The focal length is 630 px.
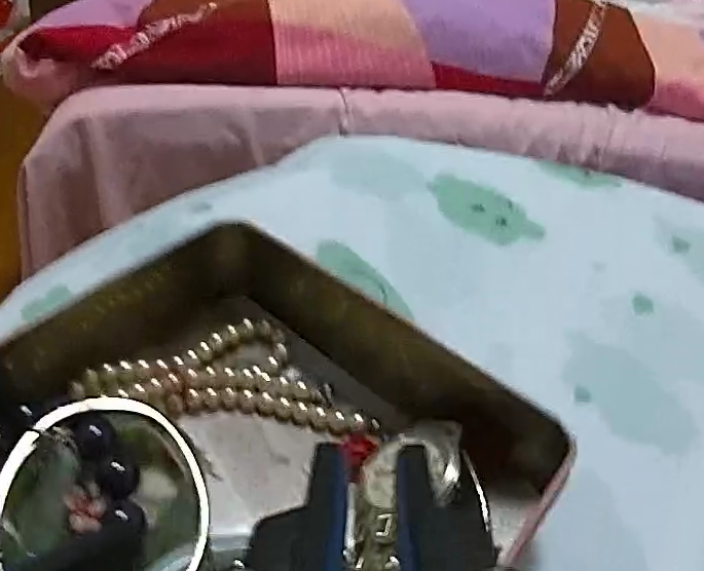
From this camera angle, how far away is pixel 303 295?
8.95 inches

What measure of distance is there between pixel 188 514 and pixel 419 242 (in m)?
0.18

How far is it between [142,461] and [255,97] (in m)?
0.66

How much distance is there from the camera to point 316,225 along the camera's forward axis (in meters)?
0.30

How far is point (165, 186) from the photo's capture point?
0.80m

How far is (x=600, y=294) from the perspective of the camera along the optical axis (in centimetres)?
28.4

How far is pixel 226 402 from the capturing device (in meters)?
0.22

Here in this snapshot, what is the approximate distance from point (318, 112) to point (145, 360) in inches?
23.49

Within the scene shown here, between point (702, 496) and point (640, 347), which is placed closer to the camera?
point (702, 496)

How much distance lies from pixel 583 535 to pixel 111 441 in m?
0.15

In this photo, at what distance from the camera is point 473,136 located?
0.79m

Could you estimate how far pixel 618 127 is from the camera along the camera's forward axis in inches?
32.47

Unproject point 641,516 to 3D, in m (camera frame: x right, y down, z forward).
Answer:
(0.103, 0.082, 0.197)

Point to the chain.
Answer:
(382,534)

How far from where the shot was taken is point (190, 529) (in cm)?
16.6

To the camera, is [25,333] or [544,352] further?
[544,352]

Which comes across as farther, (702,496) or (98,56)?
(98,56)

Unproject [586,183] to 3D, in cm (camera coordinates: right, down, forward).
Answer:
(14.0, -6.2, 35.7)
